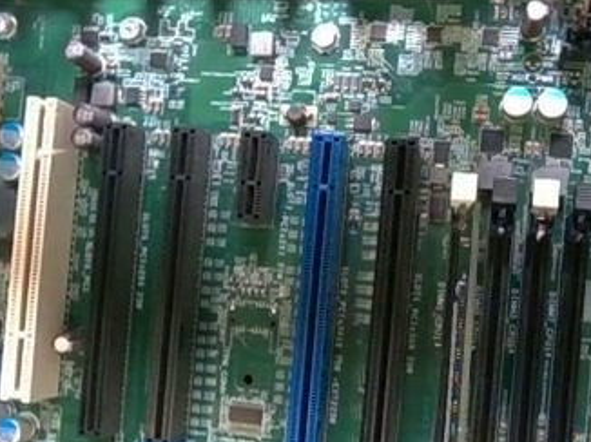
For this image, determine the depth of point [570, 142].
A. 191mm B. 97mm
A

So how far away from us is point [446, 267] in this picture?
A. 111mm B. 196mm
B

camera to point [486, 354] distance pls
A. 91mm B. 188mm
B

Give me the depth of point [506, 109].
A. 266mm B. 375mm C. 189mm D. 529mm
C

